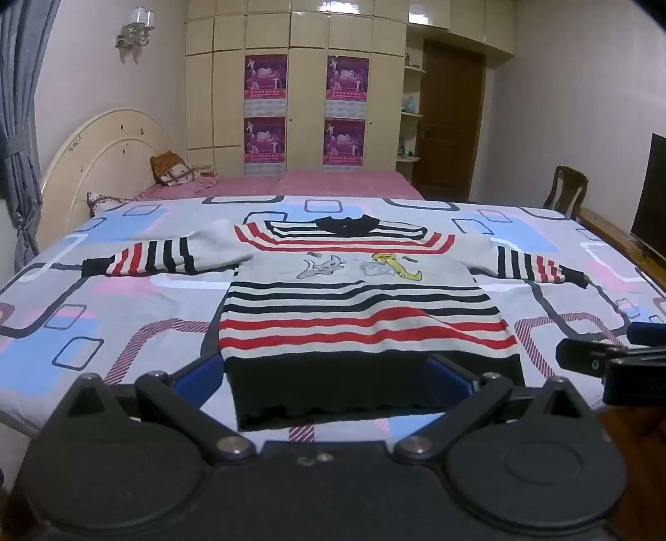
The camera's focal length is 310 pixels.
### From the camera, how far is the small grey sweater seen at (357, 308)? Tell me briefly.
0.44 m.

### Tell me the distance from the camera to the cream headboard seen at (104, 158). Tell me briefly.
I'd estimate 1.26 m.

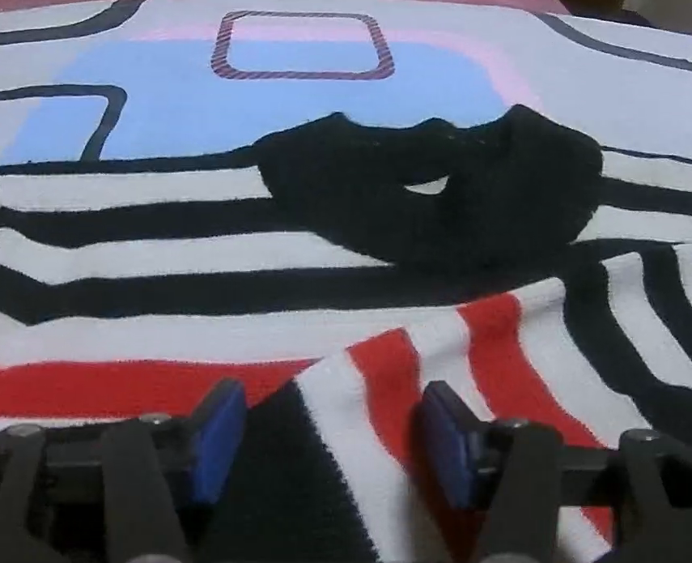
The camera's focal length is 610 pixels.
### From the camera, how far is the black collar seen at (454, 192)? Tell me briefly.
0.23 m.

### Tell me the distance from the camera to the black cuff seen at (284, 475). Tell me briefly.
I'd estimate 0.14 m.

